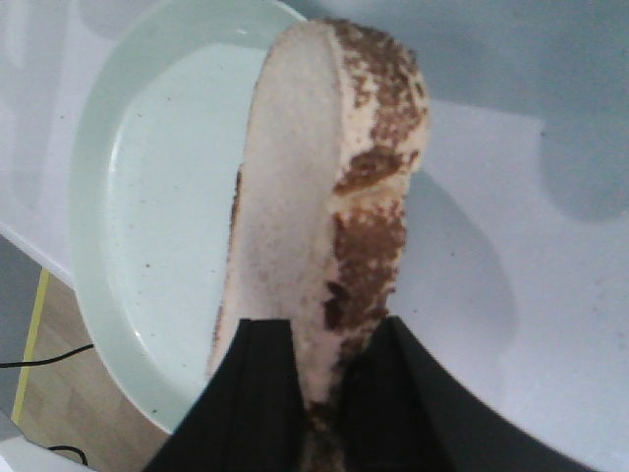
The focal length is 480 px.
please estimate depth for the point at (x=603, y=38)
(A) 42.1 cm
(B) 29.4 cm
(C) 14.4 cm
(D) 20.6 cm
C

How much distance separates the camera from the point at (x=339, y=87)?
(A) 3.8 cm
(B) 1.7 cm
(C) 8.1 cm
C

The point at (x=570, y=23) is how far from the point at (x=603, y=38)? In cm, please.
1.1 cm

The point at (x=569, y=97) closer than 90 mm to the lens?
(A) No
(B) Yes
A

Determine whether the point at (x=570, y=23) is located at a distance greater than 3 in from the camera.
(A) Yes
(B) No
A

